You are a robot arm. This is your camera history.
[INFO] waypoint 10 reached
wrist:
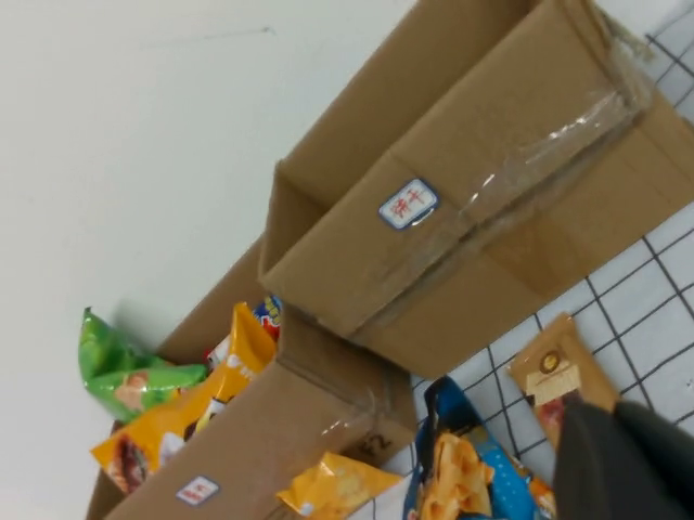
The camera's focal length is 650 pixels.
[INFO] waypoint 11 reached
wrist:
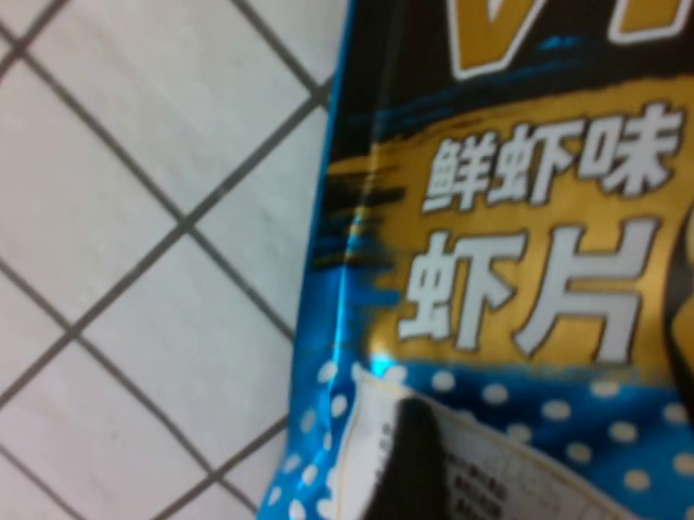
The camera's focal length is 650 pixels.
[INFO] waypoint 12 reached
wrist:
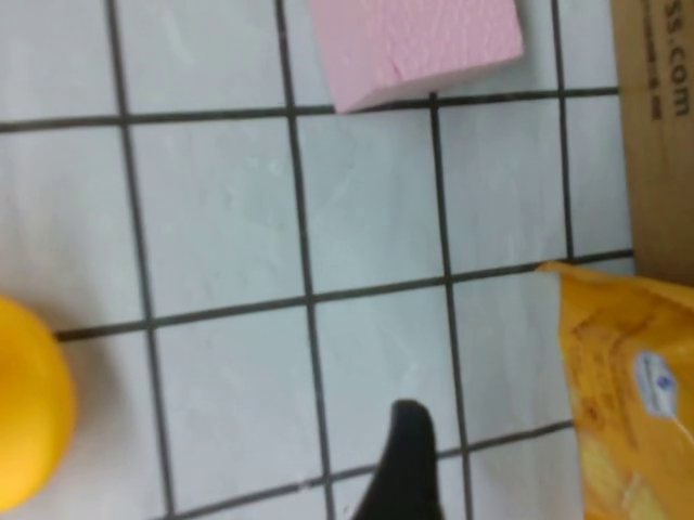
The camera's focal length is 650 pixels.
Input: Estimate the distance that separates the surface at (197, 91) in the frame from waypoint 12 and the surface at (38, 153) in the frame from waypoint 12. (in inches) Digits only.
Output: 2.2
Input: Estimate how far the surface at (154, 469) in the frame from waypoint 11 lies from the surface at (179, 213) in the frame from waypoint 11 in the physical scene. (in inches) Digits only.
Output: 3.3
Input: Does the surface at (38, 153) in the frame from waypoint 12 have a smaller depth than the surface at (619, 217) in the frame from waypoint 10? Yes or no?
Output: yes
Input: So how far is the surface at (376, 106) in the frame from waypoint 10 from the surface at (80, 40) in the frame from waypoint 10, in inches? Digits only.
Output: 9.9
